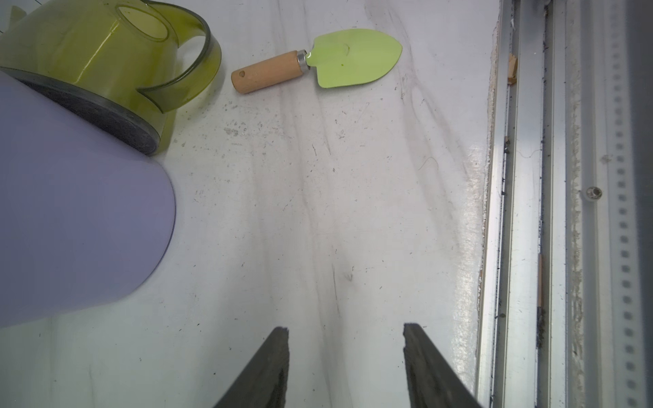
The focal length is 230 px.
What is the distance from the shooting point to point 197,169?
0.252m

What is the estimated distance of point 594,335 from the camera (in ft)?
0.565

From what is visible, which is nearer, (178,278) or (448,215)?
(448,215)

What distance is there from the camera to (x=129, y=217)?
0.638 feet

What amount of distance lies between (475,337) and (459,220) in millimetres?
89

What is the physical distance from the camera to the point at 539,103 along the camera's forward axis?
0.214 meters

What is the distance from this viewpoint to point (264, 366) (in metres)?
0.069

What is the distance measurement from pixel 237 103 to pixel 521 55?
29.9 centimetres

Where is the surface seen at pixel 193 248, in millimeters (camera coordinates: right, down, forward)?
(-146, 41, 234)

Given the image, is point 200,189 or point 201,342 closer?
point 201,342

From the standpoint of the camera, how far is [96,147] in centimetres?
17.7

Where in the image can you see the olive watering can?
[89,53]

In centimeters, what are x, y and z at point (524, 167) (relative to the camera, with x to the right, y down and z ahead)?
(16.8, -3.2, 20.4)

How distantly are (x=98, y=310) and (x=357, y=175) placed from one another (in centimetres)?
29.5

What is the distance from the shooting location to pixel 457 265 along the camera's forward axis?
0.642ft

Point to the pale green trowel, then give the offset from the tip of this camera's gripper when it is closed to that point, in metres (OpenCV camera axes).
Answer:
(352, 58), offset (0.017, -0.194, 0.144)

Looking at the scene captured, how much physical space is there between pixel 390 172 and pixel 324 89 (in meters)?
0.114

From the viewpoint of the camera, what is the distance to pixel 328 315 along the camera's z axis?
20.1 cm

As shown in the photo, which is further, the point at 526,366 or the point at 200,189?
the point at 200,189
